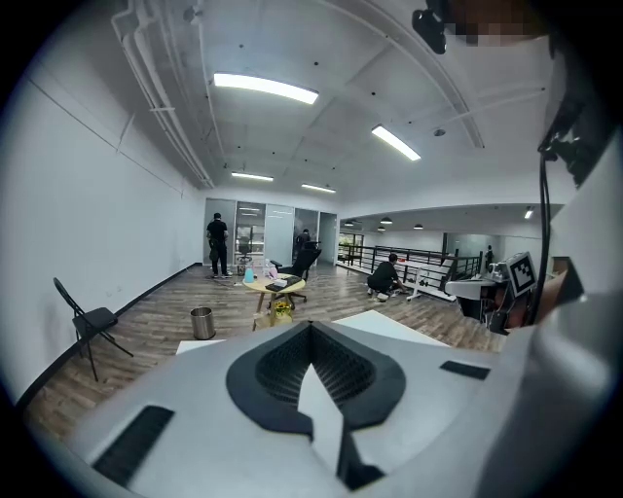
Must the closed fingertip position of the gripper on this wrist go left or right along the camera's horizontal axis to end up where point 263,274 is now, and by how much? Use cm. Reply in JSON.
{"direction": "left", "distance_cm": 39.9}

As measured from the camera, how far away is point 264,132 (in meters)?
3.091

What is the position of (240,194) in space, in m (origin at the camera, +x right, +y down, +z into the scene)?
(-2.480, -1.975, 4.858)

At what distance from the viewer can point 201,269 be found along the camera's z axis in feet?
12.645

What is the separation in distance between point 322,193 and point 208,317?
19.057 feet

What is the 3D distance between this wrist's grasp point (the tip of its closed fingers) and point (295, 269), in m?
2.133

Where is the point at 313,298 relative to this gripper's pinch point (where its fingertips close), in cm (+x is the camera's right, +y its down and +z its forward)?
(7.4, 92.4, 270.5)

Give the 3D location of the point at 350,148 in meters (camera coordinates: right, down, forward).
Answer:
(1.147, -2.806, 3.568)

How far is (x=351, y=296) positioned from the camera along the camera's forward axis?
3.019 m

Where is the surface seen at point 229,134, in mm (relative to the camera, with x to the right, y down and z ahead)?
(-2110, -2998, 3007)

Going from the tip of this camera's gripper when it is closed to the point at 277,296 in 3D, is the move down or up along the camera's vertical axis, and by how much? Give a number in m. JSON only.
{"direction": "down", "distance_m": 0.791}

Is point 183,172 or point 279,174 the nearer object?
point 183,172

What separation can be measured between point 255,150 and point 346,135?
8.825 ft

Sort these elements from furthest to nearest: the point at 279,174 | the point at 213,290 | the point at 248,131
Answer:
the point at 279,174, the point at 248,131, the point at 213,290

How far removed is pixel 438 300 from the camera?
2.616 metres

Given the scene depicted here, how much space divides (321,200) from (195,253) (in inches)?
203.64

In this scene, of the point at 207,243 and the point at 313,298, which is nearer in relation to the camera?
the point at 313,298

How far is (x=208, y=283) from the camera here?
2920 millimetres

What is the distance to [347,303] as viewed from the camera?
260.9cm

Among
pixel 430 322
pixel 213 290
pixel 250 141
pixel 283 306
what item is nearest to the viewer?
pixel 283 306

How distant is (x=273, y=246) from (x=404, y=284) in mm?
4554

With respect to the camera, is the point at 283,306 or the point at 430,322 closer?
the point at 283,306

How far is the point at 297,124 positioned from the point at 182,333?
4.324m

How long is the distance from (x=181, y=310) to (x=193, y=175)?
4047mm

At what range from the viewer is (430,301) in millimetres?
2606

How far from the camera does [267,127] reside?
289.9cm

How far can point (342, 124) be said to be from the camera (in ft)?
8.751
